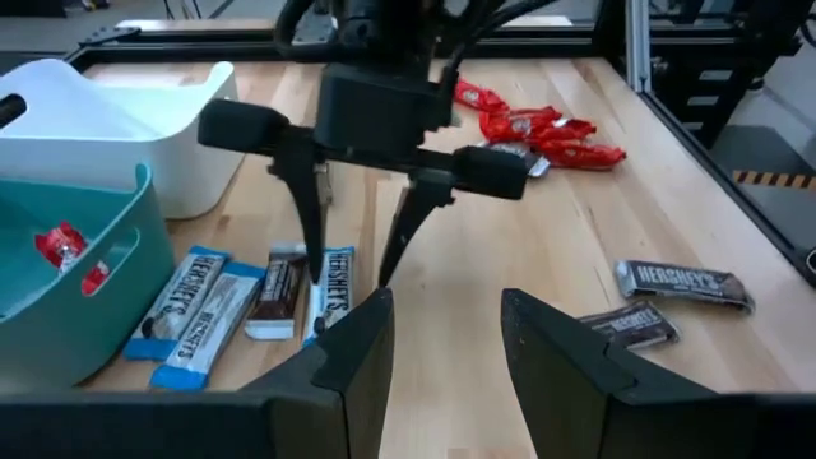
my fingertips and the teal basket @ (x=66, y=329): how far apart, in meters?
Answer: 0.215 meters
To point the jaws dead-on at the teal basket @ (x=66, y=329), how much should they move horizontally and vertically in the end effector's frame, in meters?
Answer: 0.188 meters left, 0.063 meters down
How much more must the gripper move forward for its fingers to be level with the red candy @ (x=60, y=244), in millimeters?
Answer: 163 millimeters
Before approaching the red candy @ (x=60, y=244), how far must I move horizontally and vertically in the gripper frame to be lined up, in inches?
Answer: 9.9 inches left, 1.8 inches down
